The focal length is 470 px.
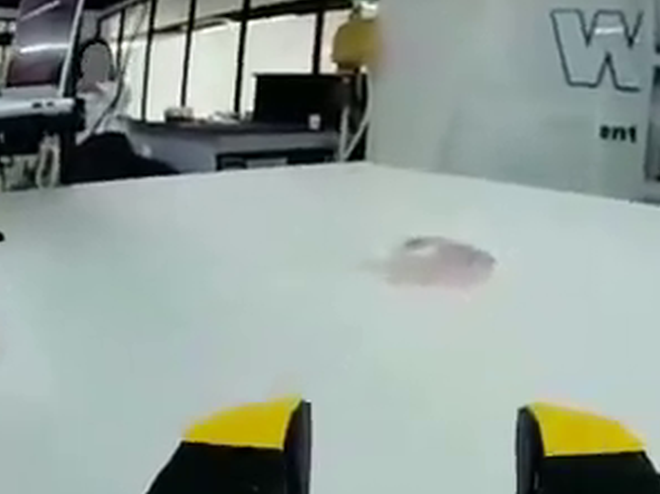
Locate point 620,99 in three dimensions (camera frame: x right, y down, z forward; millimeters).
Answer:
(1583, -787, 2148)

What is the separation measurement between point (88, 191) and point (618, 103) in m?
2.553

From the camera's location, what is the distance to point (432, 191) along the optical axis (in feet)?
2.918

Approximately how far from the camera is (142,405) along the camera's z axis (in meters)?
0.200

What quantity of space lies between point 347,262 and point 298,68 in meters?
3.966

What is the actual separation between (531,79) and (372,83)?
0.981 meters

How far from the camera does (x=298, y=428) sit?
10.7 cm

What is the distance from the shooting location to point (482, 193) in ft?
2.876

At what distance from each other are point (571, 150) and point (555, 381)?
3.799 ft

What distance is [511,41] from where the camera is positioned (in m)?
2.417

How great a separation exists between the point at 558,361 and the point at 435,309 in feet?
0.330

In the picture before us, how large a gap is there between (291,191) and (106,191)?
31.2cm

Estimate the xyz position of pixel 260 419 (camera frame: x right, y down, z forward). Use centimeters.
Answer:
(-1.6, 3.8, 10.0)

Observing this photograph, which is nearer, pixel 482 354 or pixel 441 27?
pixel 482 354

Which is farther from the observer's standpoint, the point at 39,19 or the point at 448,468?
the point at 39,19

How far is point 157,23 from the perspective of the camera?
5.120 m

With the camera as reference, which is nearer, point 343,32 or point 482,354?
point 482,354

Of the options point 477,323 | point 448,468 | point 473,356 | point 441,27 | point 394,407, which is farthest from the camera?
point 441,27

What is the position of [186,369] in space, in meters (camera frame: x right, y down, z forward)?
(-0.076, 0.065, 0.236)

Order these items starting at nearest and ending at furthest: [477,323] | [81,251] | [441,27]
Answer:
[477,323] < [81,251] < [441,27]

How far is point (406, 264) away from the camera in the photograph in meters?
0.432

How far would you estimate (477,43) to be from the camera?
7.944ft

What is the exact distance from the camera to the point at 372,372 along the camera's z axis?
24.7cm
